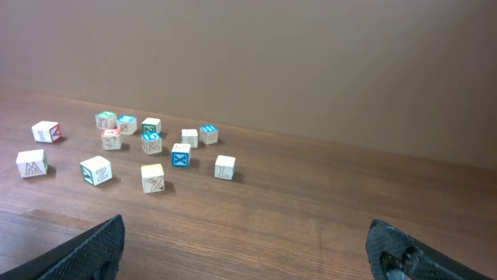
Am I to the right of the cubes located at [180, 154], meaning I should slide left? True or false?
true
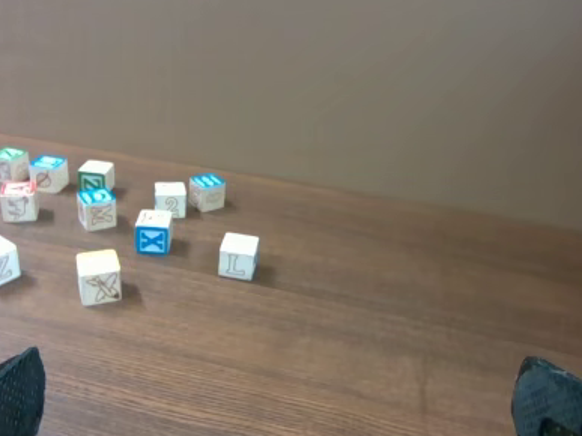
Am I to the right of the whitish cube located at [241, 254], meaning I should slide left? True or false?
true
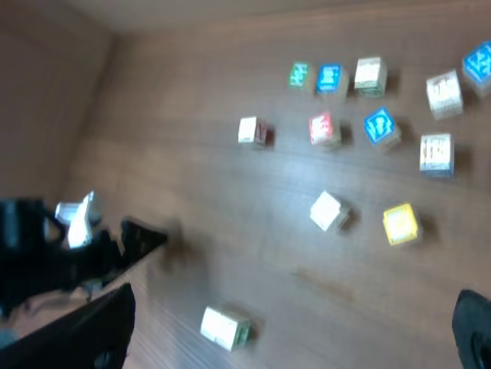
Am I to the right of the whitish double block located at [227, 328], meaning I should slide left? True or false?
true
